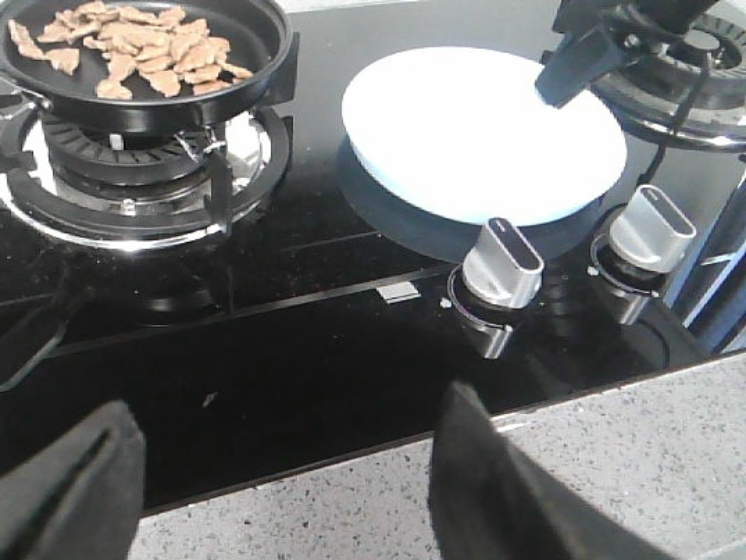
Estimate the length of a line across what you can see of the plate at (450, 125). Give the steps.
Real size ≈ 17.9 cm
Opposite edges: (346, 128), (623, 144)
Size in pixels = sqrt((623 - 346)^2 + (144 - 128)^2) = 277 px
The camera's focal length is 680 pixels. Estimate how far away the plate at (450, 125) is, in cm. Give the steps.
Distance from the camera = focal length * real size / size in pixels = 680 * 17.9 / 277 = 43.9 cm
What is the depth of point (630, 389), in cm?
34.5
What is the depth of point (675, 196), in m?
0.446
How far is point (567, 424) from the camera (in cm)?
33.0
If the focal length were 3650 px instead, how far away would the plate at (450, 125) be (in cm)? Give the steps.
Distance from the camera = focal length * real size / size in pixels = 3650 * 17.9 / 277 = 235.9 cm
